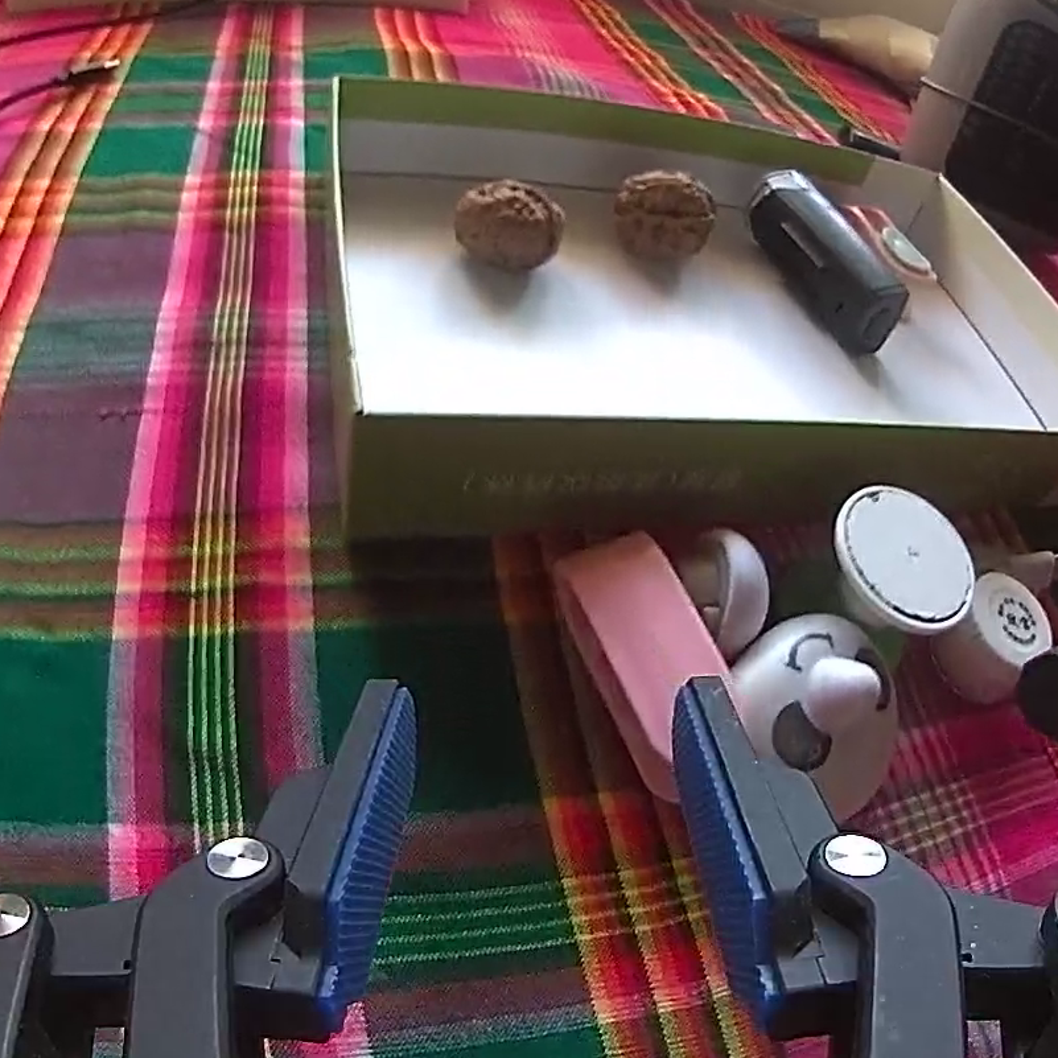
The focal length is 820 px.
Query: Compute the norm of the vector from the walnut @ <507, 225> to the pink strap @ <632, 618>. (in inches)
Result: 4.7 inches
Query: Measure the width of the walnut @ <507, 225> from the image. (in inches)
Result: 1.2 inches
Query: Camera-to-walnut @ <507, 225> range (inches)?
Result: 8.2 inches
